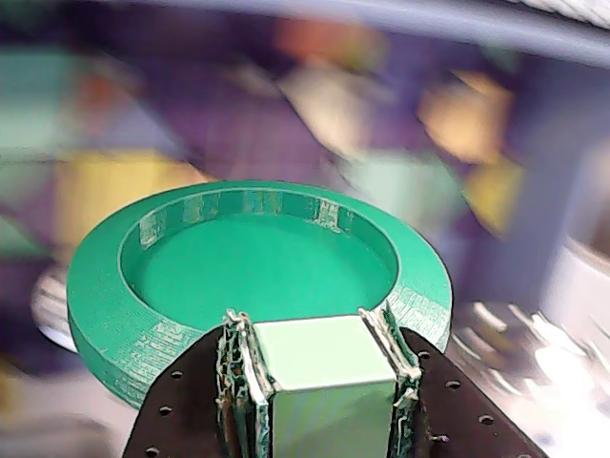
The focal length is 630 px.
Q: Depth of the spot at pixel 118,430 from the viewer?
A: About 34.3 cm
